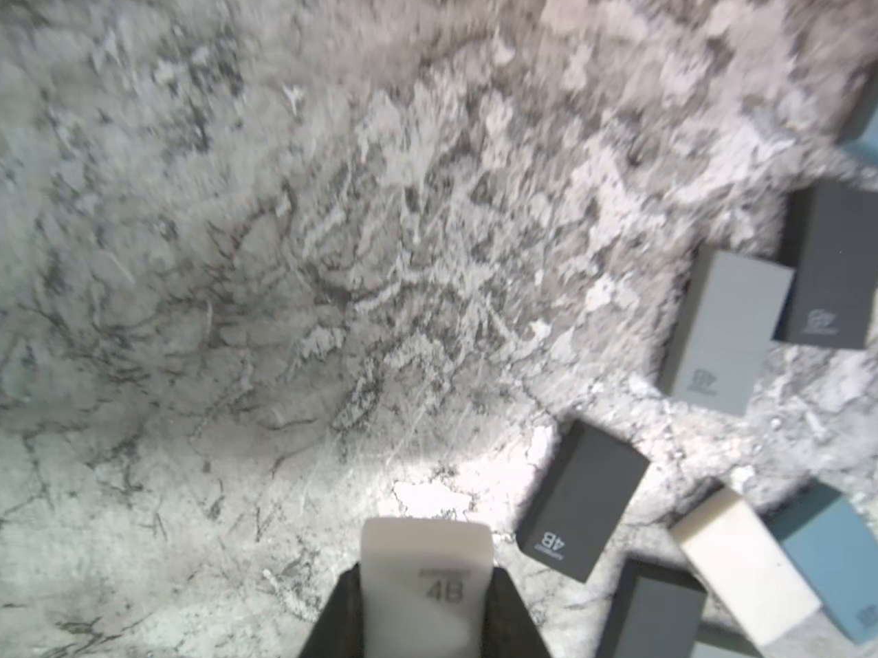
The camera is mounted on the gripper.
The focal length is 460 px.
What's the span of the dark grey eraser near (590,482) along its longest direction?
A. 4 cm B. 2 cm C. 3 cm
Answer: A
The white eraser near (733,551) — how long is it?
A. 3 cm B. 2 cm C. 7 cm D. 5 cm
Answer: D
